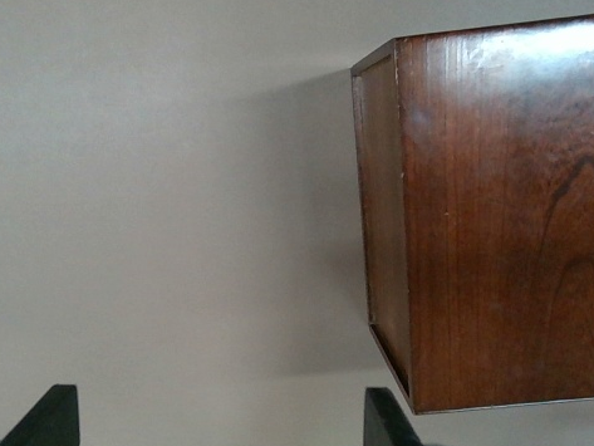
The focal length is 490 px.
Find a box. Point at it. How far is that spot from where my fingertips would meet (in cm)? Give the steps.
Where the fingertips would meet: pixel (220, 413), depth ≈ 16.4 cm
Box: pixel (513, 205), depth ≈ 41.9 cm
Ahead = object depth - fingertip depth = 41.9 - 16.4 = 25.5 cm
Right of the fingertips ≈ 23.7 cm
Down from the fingertips ≈ -8.3 cm
Distance = √(ahead² + right² + down²) = √(25.5² + 23.7² + (-8.3)²) = 35.8 cm
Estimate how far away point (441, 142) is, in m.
0.41
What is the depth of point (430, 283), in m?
0.44
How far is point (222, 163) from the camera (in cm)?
63.3
